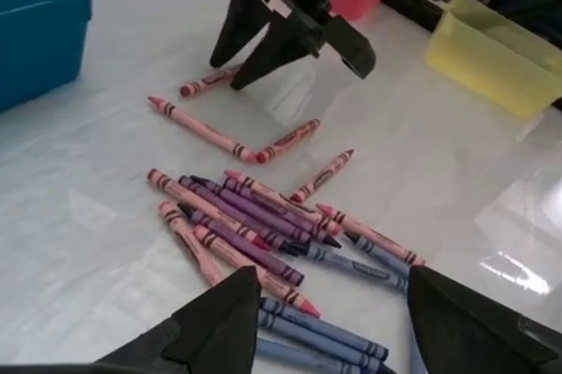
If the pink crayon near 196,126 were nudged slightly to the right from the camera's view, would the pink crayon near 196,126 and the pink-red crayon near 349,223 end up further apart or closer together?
closer together
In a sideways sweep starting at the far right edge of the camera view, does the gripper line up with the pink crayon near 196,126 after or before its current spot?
after
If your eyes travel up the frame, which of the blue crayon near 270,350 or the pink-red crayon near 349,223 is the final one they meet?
the pink-red crayon
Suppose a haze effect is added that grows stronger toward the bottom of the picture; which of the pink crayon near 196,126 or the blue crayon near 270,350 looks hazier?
the blue crayon
